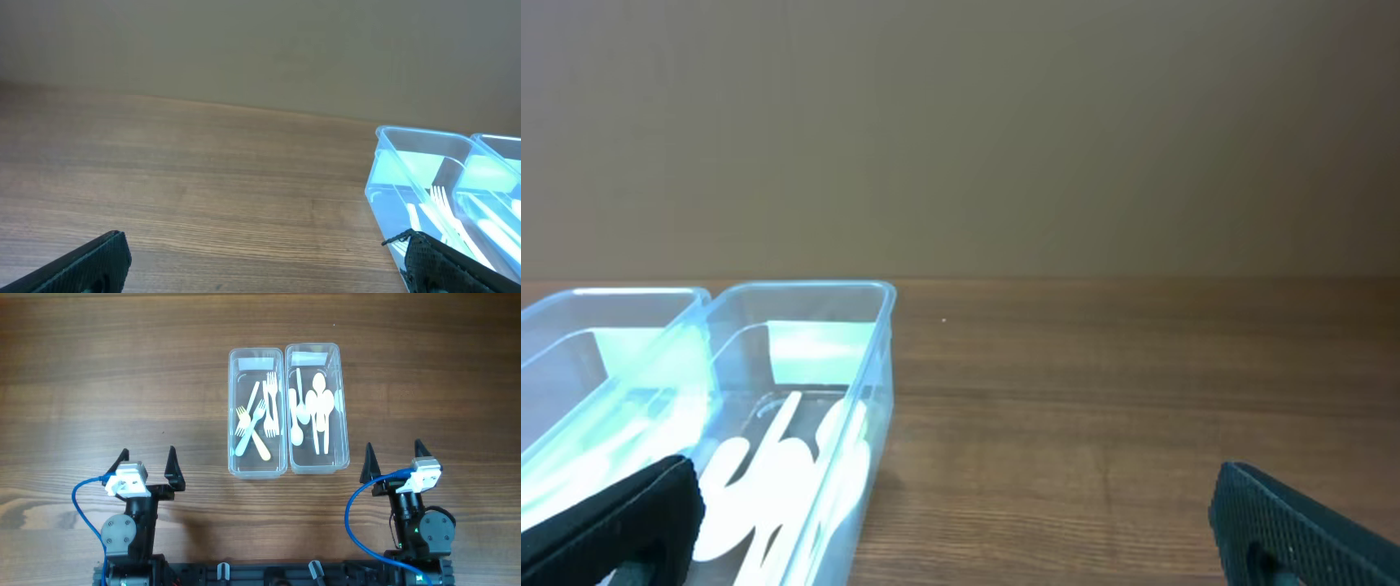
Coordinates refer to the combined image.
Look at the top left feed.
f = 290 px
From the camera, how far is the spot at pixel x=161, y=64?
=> That's 23.0 inches.
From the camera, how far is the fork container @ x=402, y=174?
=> That's 11.7 inches.
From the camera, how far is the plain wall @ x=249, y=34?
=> That's 21.5 inches.
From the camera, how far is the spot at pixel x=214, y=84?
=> That's 23.7 inches.
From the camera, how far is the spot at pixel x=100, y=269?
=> That's 3.2 inches.
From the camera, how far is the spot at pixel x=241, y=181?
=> That's 16.0 inches.
